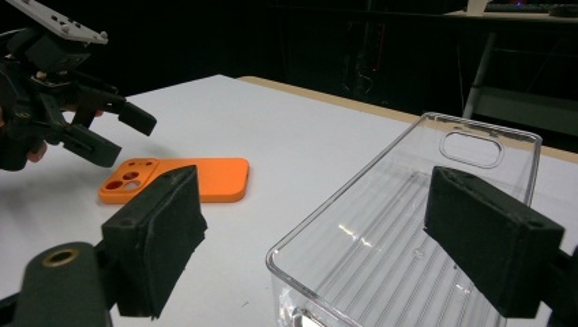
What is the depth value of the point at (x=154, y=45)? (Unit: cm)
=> 104.3 cm.
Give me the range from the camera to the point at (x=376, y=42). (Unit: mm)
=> 1987 mm.
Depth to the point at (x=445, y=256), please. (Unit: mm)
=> 235 mm.
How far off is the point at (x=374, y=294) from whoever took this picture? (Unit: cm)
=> 20.8 cm.
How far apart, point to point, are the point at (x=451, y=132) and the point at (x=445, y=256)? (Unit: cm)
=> 13.5 cm.
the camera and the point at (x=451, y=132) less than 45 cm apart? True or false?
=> True.
